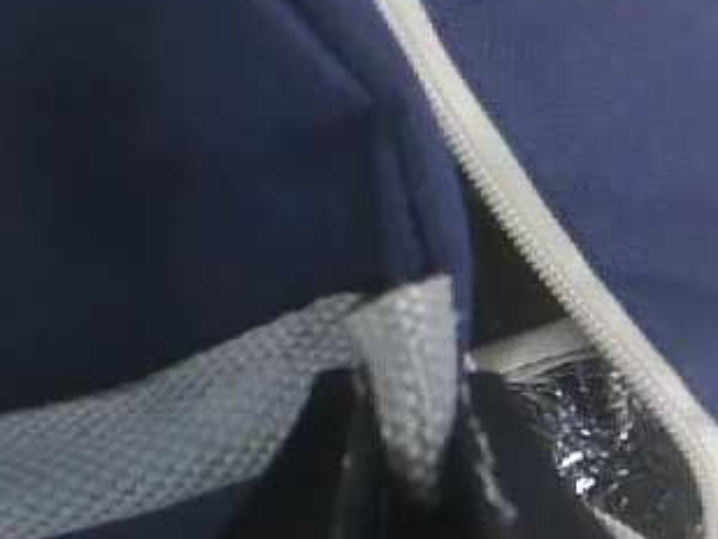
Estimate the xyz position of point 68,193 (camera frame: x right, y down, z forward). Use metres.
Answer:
(-0.031, -0.008, 0.123)

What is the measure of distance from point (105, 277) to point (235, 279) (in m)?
0.01

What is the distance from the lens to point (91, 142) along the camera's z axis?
4.73 inches

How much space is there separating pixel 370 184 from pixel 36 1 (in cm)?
3.8

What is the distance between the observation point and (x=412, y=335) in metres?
0.11

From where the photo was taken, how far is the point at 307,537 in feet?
0.30

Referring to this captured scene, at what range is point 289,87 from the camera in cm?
11.4

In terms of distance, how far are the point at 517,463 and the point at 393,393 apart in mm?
14

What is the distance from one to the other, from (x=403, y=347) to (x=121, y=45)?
0.04 meters

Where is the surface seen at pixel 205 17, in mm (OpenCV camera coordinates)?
(-15, -25, 113)

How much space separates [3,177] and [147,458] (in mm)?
33

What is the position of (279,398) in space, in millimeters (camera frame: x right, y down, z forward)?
(-8, 13, 117)

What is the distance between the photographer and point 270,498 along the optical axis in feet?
0.32

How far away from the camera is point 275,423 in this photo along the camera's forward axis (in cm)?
11.7

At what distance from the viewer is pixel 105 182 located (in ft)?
0.40

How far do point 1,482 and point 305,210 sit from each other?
0.04m

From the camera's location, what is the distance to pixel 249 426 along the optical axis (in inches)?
4.61

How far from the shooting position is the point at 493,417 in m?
0.11
